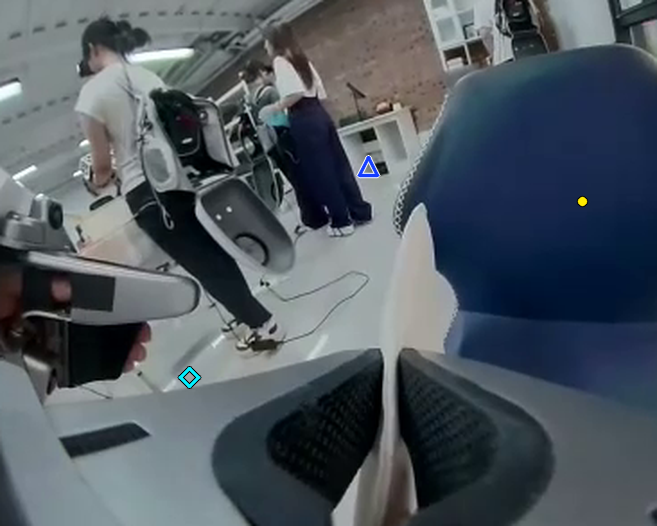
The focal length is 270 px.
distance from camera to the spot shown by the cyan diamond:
1.5 m
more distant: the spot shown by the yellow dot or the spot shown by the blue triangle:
the spot shown by the blue triangle
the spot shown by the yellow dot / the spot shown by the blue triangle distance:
3.7 m
